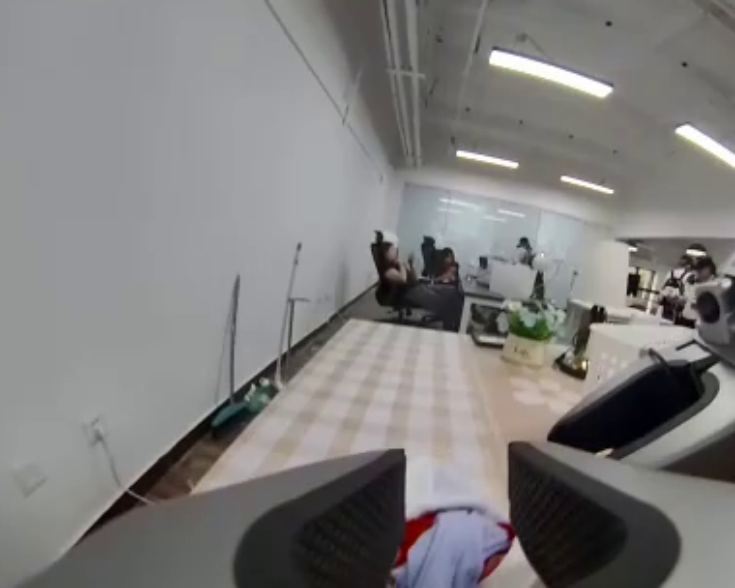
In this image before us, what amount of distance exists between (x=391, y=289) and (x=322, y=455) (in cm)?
271.6

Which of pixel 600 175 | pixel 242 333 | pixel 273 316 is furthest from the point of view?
pixel 600 175

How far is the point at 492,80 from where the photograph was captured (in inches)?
130.79

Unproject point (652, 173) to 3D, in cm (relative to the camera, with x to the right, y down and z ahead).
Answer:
(528.5, -250.2, 364.2)

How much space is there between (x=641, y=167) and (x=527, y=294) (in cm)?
508.3

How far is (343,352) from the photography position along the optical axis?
2.315 feet

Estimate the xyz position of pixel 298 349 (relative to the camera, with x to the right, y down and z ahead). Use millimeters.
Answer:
(-596, 465, 2525)

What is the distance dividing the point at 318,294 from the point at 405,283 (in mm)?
869

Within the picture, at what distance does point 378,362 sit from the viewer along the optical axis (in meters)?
0.665

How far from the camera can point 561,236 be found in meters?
4.507

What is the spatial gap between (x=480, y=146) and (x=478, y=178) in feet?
2.177

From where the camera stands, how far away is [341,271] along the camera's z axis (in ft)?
11.343

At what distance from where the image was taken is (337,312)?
358.8 centimetres

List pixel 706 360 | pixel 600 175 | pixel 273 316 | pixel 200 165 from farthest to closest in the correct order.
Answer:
pixel 600 175 > pixel 273 316 > pixel 200 165 > pixel 706 360

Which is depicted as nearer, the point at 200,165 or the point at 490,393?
the point at 490,393

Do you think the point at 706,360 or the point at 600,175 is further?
the point at 600,175

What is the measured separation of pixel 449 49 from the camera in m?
2.953

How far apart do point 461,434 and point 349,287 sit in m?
3.529

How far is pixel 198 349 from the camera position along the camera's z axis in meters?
1.314

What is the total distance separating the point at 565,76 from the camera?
180.4 cm

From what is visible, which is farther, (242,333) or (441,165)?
(441,165)

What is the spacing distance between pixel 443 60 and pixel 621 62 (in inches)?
88.24

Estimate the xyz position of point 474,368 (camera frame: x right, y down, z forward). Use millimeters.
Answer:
(261, 188, 671)
